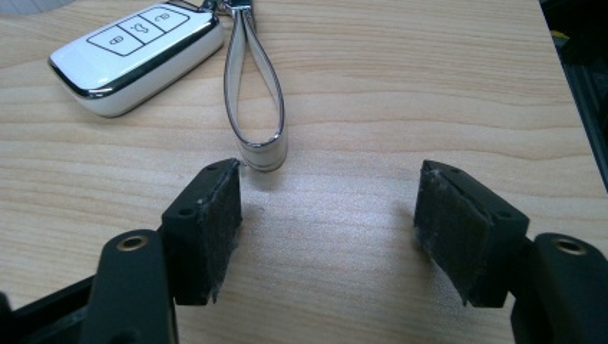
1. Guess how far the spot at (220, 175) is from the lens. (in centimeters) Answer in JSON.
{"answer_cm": 8.1}
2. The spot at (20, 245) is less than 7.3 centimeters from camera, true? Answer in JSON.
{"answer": false}
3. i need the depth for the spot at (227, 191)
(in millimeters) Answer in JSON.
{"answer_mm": 80}
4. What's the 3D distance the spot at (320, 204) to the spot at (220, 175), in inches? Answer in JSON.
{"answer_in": 1.7}
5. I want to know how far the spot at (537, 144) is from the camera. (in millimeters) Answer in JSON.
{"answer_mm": 124}
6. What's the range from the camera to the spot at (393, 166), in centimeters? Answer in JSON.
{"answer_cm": 11.8}
